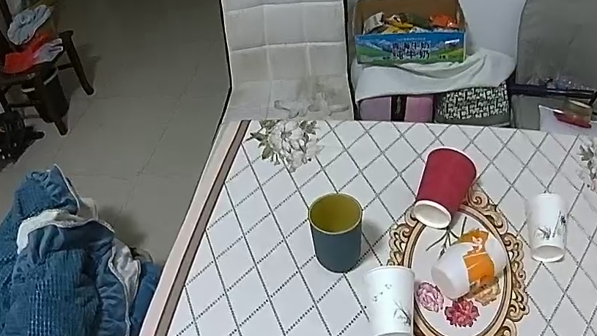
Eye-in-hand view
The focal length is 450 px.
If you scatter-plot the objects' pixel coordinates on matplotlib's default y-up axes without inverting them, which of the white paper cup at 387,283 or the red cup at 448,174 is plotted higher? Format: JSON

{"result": "the white paper cup"}

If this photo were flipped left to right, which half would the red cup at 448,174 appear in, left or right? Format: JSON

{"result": "left"}

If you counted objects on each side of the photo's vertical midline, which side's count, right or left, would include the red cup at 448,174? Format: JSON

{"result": "right"}

